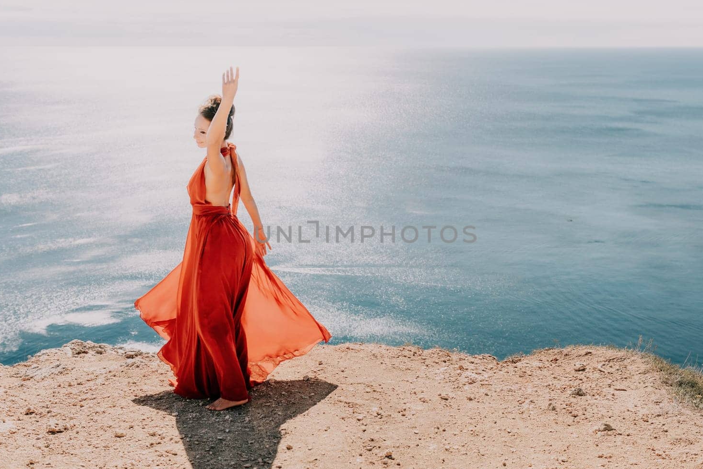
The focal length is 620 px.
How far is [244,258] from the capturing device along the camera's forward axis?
5.88 metres

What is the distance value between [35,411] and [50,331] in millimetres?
14821

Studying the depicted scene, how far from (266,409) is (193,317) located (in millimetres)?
1104

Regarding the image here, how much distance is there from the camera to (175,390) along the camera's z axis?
20.3 feet

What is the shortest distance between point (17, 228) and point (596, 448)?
30592mm

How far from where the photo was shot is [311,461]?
5.05 metres

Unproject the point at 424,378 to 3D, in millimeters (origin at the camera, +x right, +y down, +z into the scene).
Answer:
(840, 1653, 7123)

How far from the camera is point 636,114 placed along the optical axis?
7593cm

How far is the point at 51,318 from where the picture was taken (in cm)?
2009

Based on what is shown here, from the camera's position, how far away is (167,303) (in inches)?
253

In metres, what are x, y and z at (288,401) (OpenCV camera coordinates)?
(-0.62, 1.63, 6.11)

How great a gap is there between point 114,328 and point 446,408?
15.3 metres

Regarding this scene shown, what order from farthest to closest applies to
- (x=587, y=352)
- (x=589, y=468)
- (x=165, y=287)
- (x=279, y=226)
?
(x=279, y=226), (x=587, y=352), (x=165, y=287), (x=589, y=468)

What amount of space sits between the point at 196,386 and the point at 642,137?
60.8m

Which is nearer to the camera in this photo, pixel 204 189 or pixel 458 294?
pixel 204 189

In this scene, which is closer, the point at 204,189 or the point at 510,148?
the point at 204,189

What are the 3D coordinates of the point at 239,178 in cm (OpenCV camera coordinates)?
(-105, -53, 586)

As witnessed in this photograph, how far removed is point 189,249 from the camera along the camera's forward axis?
589 centimetres

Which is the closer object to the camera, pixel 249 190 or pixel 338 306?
pixel 249 190

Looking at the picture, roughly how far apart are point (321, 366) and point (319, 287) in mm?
15912

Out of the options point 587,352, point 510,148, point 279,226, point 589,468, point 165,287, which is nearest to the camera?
point 589,468

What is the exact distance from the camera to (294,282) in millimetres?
23493

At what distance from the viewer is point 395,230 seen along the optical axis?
3120 cm
